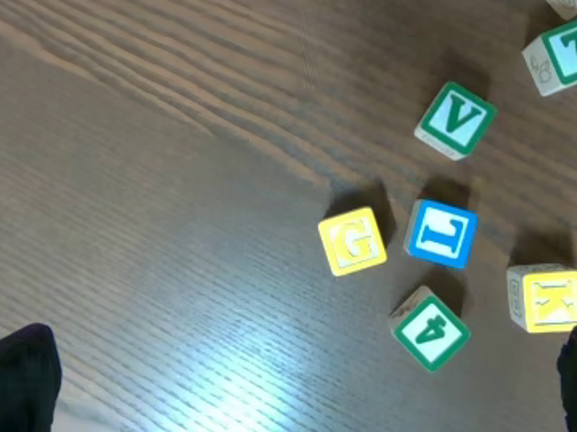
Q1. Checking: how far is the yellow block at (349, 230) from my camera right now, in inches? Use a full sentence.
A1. The depth of the yellow block at (349, 230) is 10.9 inches.

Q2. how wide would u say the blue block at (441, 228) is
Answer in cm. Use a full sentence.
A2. For the blue block at (441, 228), the width is 3.2 centimetres.

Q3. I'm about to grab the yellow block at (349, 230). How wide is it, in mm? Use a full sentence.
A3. The real-world width of the yellow block at (349, 230) is close to 30 millimetres.

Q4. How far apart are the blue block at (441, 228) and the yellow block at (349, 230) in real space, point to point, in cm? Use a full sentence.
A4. Taking depth into account, the blue block at (441, 228) and the yellow block at (349, 230) are 4.8 centimetres apart.

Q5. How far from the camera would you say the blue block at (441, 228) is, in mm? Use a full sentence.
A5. The range from the camera to the blue block at (441, 228) is 272 millimetres.

